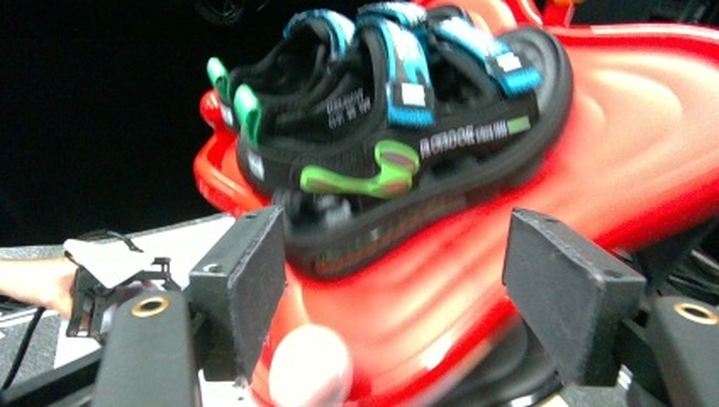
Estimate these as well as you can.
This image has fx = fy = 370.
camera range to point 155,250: 63.7 centimeters
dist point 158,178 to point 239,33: 57.0 centimeters
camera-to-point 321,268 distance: 20.6 centimeters
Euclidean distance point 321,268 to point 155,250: 54.7 centimeters
